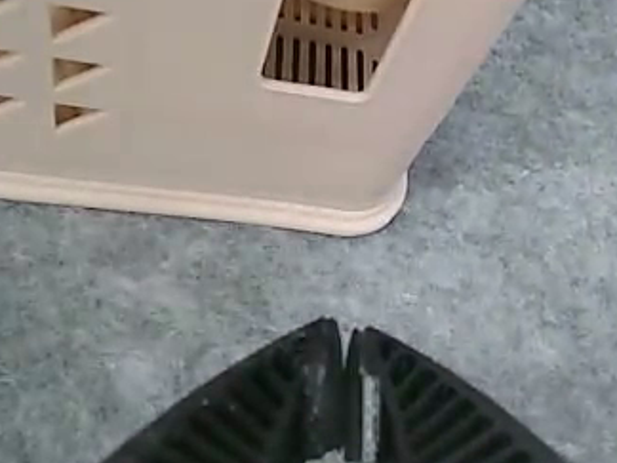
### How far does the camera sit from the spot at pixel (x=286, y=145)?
The spot at pixel (x=286, y=145) sits about 19.6 centimetres away.

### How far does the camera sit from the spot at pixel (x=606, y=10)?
The spot at pixel (x=606, y=10) sits about 27.0 centimetres away.

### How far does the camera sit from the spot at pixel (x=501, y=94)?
The spot at pixel (x=501, y=94) sits about 24.6 centimetres away.

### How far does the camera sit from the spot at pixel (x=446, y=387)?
The spot at pixel (x=446, y=387) sits about 11.8 centimetres away.

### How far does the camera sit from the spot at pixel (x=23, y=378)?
The spot at pixel (x=23, y=378) sits about 18.8 centimetres away.

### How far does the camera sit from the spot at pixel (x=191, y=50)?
The spot at pixel (x=191, y=50) sits about 16.6 centimetres away.

